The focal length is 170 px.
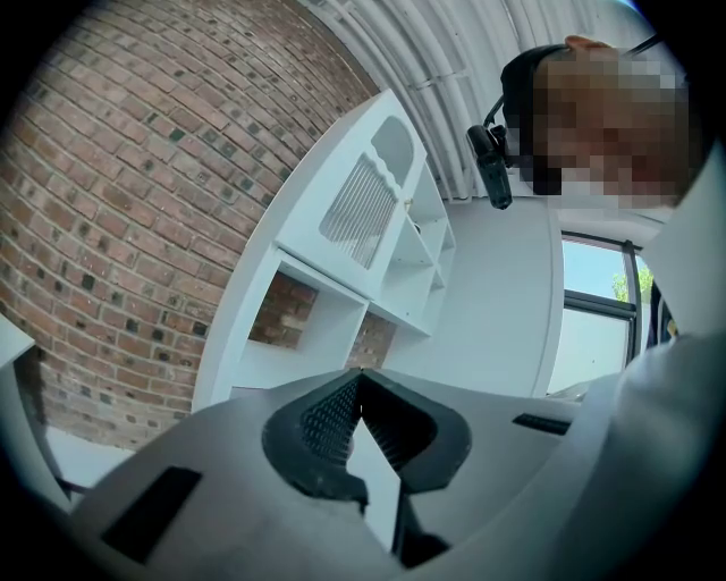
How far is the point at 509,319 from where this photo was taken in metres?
0.952

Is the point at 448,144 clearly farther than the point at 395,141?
Yes

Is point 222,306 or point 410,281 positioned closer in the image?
point 222,306

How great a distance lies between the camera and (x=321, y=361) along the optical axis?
0.478 metres

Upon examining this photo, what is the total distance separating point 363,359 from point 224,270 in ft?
3.025

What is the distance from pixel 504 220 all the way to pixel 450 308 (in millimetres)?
1038

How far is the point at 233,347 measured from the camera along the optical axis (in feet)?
0.782

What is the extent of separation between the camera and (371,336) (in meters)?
1.085

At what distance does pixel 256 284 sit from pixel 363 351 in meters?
0.913

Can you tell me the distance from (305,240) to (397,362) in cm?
101.1

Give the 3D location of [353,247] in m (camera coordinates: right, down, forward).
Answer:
(-0.022, -0.091, 0.391)

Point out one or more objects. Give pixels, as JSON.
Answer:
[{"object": "brick wall", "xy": [124, 170]}]

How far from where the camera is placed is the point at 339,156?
310mm

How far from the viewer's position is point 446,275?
105.8cm

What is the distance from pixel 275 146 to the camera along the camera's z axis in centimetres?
46.4

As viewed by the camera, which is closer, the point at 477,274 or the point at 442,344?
the point at 442,344

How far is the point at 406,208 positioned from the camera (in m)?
0.519

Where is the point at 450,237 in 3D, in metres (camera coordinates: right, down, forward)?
(0.573, -0.322, 1.022)
